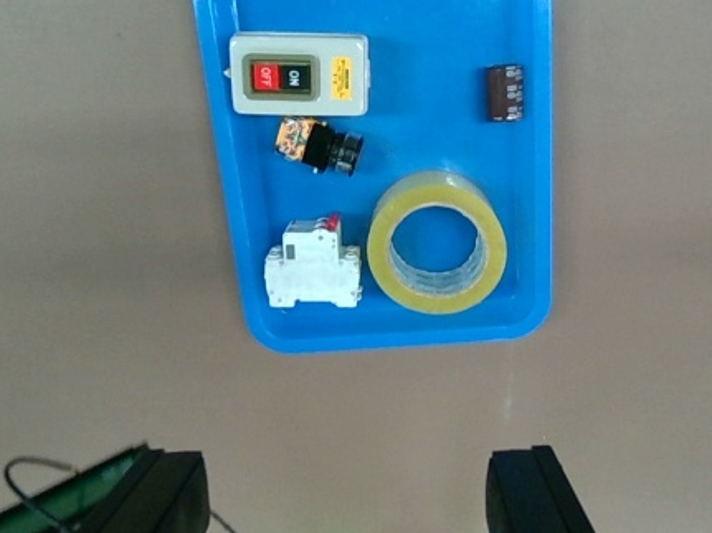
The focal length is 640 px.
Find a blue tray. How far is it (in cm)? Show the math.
Pixel: (451, 2)
Edges: (217, 151), (550, 127)
Span in the image = sqrt((550 - 217)^2 + (151 - 127)^2) = 334 px
Real span: about 26.3 cm
Depth = focal length * real span / span in the image = 640 * 26.3 / 334 = 50.4 cm
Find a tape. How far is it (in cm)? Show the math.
Pixel: (461, 287)
Edges: (401, 179), (465, 307)
Span in the image = sqrt((465 - 401)^2 + (307 - 179)^2) = 143 px
Real span: about 11.8 cm
Depth = focal length * real span / span in the image = 640 * 11.8 / 143 = 52.8 cm
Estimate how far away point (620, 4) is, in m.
0.50
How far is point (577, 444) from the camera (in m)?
0.63
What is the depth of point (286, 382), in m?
0.61
